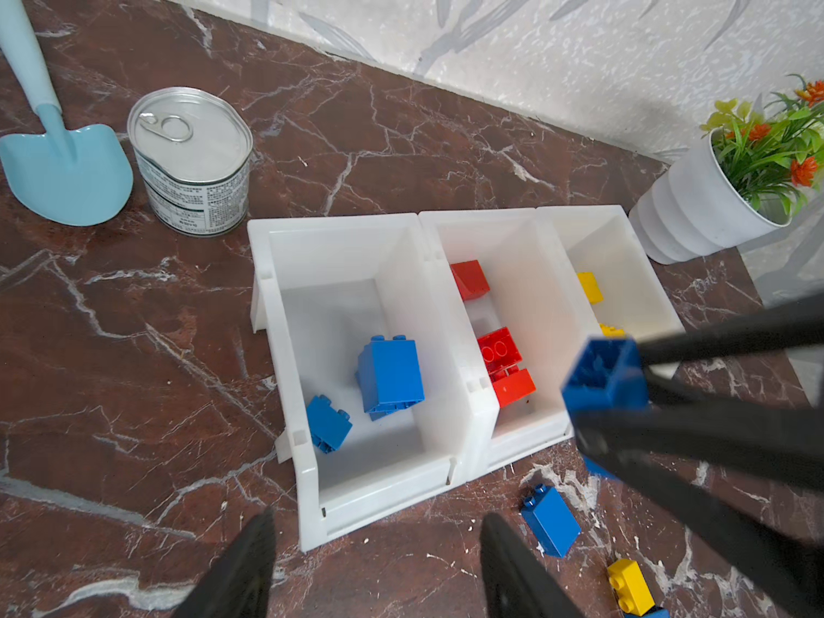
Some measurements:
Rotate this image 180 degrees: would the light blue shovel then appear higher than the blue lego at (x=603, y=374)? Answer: no
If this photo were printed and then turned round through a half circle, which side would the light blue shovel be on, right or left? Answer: right
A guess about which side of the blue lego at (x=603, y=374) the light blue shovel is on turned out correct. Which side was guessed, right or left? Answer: left
